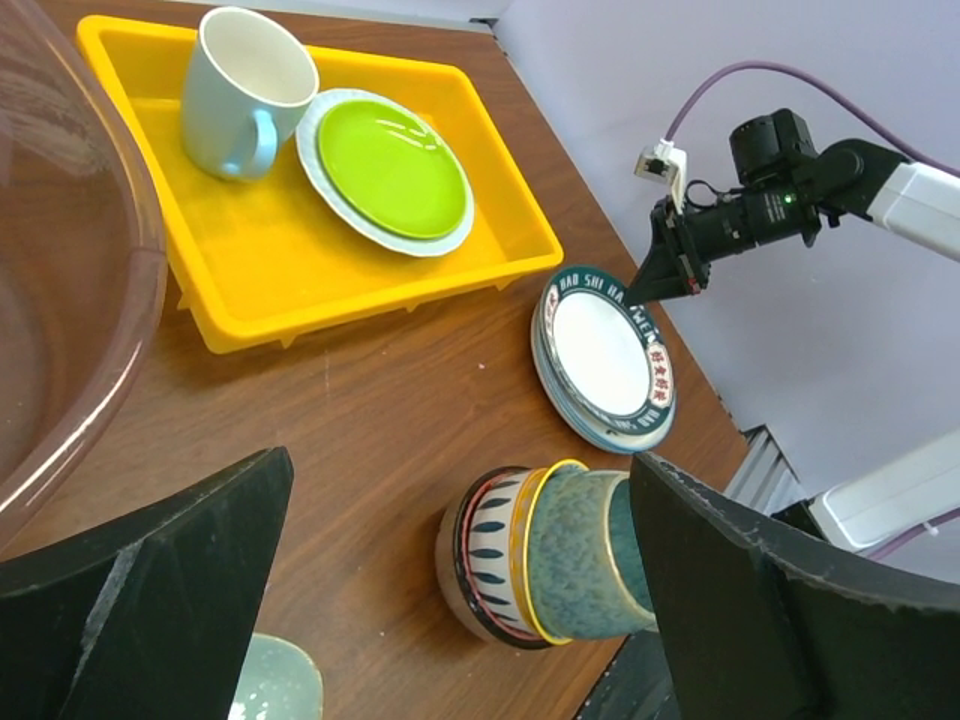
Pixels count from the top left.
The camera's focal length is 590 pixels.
Which direction in the picture, right or left, would the speckled teal mug travel if it were pushed directly away from the gripper?
(a) left (b) right
Answer: b
Which direction in the picture, right or left, would the speckled teal mug travel if it were pushed directly toward the gripper?
(a) left (b) right
Answer: a
Is a left pan the correct fix for the bowl at pixel [68, 308] being off-centre?
(a) no (b) yes
Answer: b
